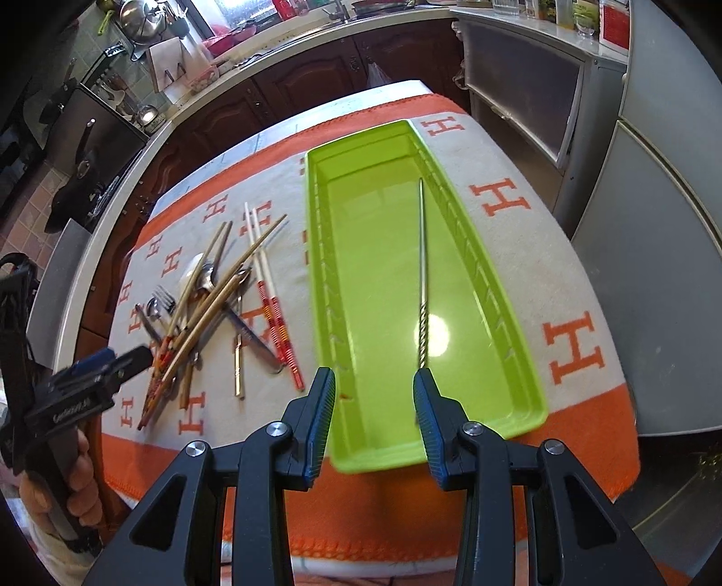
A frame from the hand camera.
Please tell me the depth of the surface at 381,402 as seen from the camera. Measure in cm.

It's 18.6 centimeters away.

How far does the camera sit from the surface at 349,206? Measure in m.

0.270 meters from the camera.

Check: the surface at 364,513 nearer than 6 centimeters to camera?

No.

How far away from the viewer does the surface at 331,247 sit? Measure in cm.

That's 24.4 centimeters.

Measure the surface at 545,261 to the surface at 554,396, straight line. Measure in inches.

4.2 inches

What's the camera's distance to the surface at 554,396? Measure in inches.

Approximately 6.1 inches.

